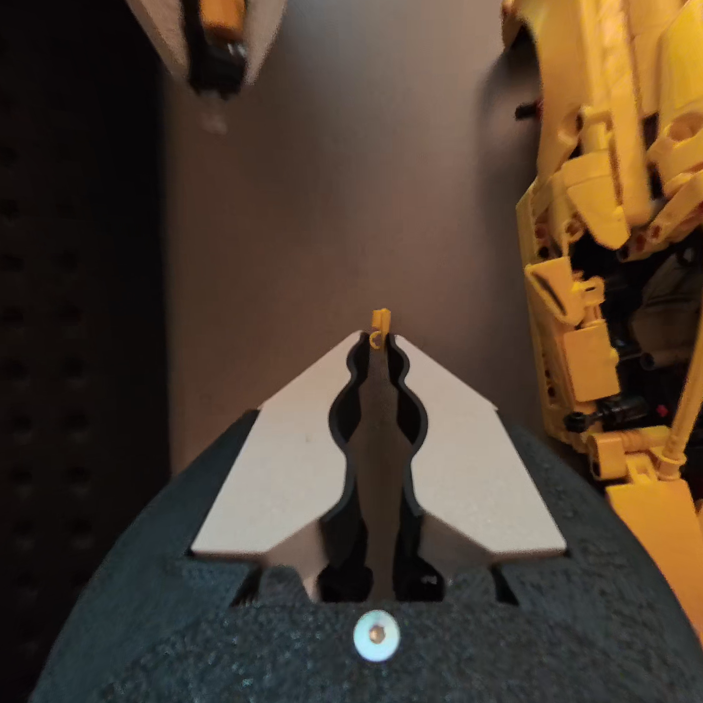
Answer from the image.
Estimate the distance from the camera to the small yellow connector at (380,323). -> 6.1 in
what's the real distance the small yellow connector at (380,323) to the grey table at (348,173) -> 2.8 in
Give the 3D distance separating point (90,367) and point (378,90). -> 6.7 in
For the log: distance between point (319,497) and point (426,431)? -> 1.2 in
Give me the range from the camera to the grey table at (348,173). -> 6.8 in
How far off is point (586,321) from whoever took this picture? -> 4.7 in
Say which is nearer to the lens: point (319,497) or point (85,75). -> point (319,497)
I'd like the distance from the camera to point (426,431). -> 3.4 in
